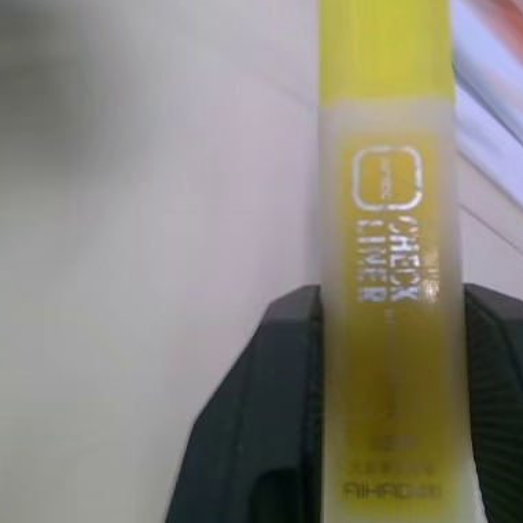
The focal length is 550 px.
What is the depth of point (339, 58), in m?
0.096
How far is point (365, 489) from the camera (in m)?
0.086
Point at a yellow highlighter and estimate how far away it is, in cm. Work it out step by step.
Location: (389, 247)
Edges: (323, 249), (458, 247)
Apparent size = sqrt((458 - 323)^2 + (249 - 247)^2) = 135 px
Real size ≈ 2.2 cm
Depth = focal length * real size / apparent size = 550 * 2.2 / 135 = 9.0 cm
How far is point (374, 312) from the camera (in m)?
0.088
